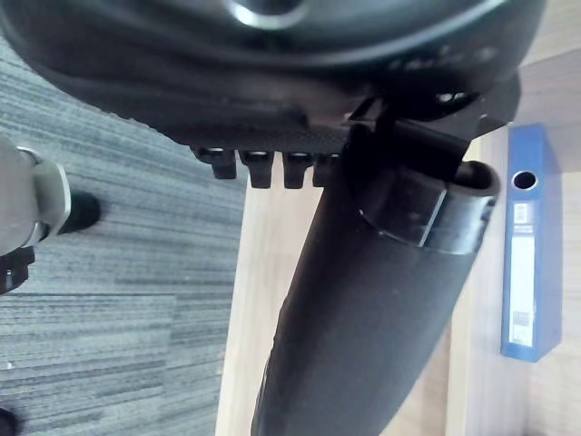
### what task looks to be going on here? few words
Unclear, possibly reaching toward a shelf

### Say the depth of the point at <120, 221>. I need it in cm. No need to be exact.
47

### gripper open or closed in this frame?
Can't tell from this view

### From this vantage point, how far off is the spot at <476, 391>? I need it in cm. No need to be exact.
27

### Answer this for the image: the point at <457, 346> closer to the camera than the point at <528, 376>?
Yes.

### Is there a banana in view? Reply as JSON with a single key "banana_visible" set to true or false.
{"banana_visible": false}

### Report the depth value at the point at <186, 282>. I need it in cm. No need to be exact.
54

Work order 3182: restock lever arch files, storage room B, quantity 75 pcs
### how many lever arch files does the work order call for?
The work order calls for 75 pcs.

